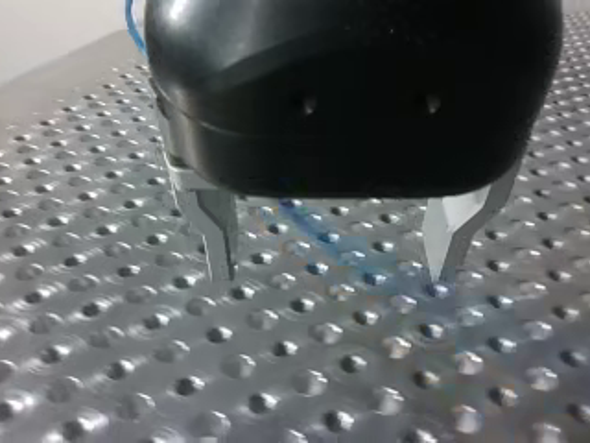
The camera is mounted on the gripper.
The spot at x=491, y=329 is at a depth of 6.7 in.
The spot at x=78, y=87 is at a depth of 13.2 in.
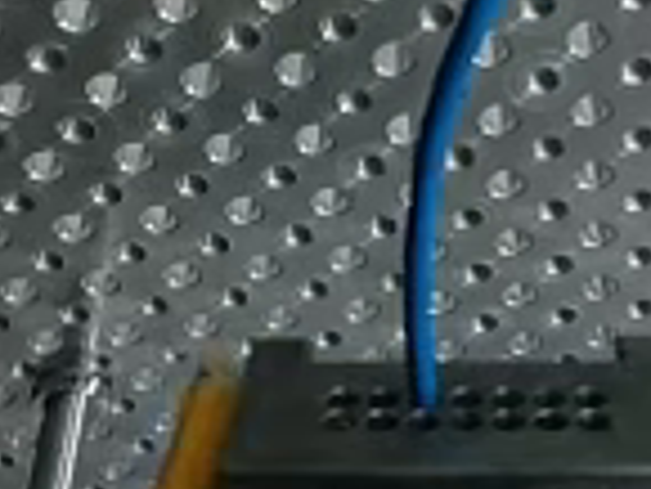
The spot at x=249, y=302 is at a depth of 13.3 in.
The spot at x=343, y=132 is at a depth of 11.5 in.
